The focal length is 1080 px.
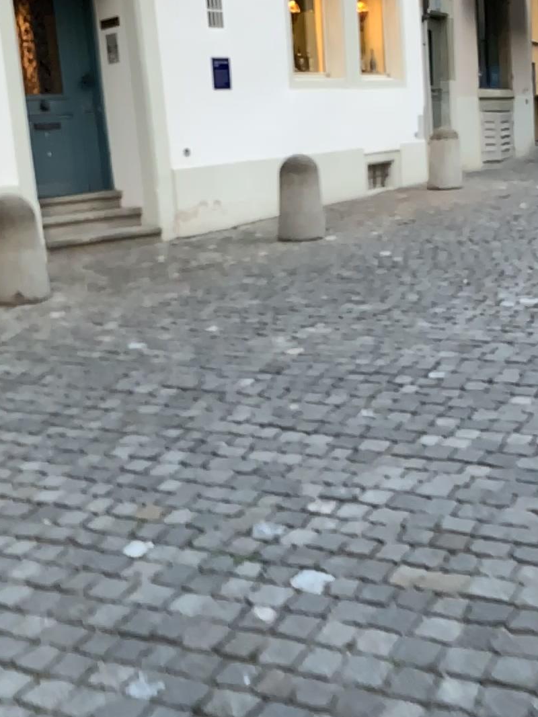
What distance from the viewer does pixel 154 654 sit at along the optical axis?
2.53 metres

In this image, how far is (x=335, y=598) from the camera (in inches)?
108

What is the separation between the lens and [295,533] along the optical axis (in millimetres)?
3134

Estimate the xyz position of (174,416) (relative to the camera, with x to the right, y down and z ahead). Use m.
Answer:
(-0.37, 0.23, 4.20)

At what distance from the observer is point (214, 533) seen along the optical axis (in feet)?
10.4

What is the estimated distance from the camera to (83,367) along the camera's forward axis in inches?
195

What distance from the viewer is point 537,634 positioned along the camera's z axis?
2495 millimetres

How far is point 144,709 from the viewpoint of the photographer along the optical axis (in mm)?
2315

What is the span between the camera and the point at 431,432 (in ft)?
12.7

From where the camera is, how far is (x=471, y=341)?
497 cm
